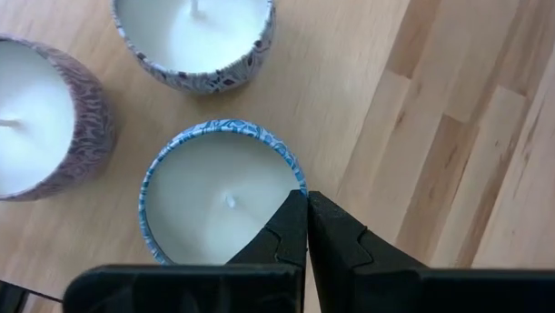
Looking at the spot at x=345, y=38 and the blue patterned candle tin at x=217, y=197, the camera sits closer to the blue patterned candle tin at x=217, y=197.
